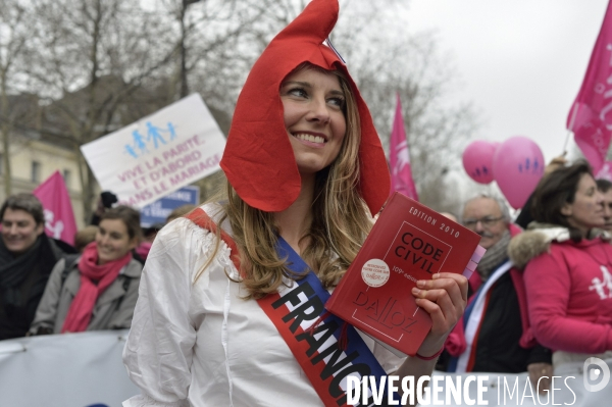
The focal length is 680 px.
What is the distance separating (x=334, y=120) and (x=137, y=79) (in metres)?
13.6

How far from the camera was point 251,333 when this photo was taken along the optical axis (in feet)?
5.81

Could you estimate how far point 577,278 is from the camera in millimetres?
3400

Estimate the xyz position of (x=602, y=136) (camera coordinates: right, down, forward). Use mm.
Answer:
(2367, -538, 5426)

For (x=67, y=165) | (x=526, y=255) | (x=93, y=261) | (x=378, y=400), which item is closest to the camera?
(x=378, y=400)

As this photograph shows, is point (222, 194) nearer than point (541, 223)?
Yes

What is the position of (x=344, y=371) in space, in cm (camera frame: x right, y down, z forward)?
(11, 46, 187)

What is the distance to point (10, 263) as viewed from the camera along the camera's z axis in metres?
4.70

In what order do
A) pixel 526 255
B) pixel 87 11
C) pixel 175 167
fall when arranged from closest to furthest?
pixel 526 255 < pixel 175 167 < pixel 87 11

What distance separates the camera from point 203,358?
180 centimetres

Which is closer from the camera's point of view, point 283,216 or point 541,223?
point 283,216

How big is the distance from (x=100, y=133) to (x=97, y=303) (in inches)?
504

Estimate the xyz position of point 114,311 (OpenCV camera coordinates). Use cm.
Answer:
(-126, 71, 449)

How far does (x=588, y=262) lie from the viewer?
136 inches

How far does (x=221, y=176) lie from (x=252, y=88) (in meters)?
0.42

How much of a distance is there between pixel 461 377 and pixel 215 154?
13.0ft

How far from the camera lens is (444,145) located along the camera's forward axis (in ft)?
106

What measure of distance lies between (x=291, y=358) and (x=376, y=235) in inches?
15.6

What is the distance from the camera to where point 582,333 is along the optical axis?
323 cm

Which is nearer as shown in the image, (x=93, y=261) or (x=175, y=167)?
(x=93, y=261)

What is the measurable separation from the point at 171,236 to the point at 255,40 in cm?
1435

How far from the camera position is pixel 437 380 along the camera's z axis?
3688 millimetres

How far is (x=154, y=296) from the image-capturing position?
5.96ft
